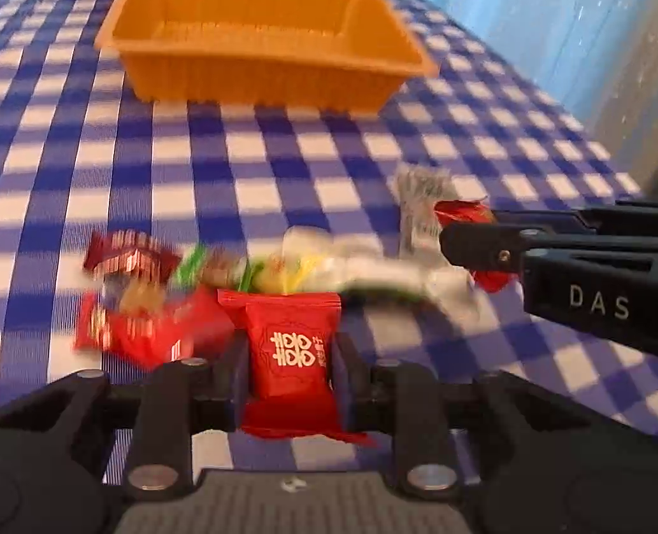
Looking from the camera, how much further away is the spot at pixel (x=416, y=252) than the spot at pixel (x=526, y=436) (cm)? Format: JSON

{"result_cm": 21.5}

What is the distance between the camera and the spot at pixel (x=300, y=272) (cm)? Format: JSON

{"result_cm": 25.2}

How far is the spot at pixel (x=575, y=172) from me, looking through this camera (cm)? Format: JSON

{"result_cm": 42.1}

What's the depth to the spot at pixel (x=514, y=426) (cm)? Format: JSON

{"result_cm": 7.5}

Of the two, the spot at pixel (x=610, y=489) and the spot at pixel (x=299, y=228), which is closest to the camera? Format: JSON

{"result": "spot at pixel (x=610, y=489)"}

